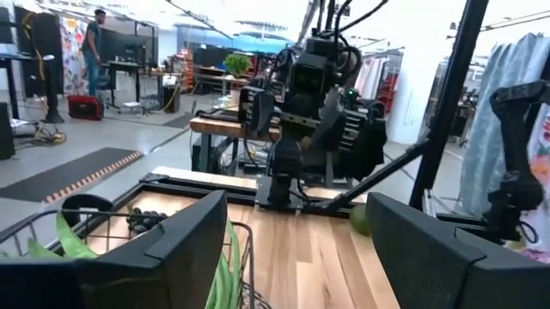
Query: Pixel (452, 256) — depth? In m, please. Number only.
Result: 0.062
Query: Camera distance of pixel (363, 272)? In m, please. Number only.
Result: 0.548
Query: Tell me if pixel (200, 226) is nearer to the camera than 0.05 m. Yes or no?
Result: No
